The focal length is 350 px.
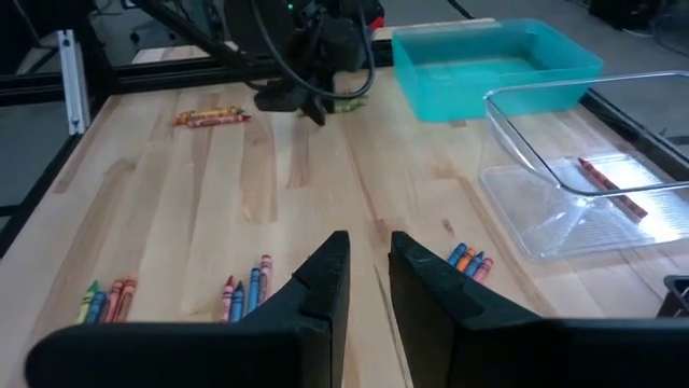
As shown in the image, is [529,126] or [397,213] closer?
[397,213]

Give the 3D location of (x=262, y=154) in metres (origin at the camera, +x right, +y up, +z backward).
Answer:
(-0.103, 0.049, -0.454)

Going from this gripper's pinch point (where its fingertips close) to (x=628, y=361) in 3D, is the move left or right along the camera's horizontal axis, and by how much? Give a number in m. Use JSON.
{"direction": "right", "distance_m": 0.019}

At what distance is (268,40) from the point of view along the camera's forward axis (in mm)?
311

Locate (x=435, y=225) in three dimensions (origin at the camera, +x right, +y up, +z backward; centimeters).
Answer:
(9.5, -3.3, -35.8)

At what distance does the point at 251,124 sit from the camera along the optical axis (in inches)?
19.89

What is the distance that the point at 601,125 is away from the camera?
47.5 centimetres

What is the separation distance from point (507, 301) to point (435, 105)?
439mm

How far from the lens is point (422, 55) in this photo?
60.2 cm

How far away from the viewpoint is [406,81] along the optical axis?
1.725 feet

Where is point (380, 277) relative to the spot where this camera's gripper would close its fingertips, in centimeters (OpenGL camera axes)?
(2.4, -5.8, -20.9)

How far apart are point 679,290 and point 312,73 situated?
1.260 ft

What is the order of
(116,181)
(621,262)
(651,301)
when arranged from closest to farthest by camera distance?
(651,301)
(621,262)
(116,181)

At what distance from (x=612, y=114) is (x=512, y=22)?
231 mm

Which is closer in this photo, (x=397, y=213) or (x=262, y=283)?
(x=262, y=283)

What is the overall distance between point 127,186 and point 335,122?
0.277 metres

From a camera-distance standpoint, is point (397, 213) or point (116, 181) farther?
point (116, 181)

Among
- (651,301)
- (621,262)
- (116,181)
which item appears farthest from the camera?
(116,181)

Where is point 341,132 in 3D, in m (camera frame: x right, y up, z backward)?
(-0.001, 0.084, -0.483)

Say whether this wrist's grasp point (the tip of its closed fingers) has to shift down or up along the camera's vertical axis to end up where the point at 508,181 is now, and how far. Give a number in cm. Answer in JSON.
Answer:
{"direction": "up", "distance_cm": 3.2}

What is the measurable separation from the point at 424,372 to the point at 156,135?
1.698 feet

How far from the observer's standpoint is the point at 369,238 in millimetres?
350

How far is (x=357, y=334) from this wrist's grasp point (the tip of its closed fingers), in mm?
196

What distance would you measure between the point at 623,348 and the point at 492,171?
408mm

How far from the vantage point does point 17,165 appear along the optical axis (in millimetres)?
456

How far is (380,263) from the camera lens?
328 millimetres

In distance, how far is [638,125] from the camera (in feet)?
1.468
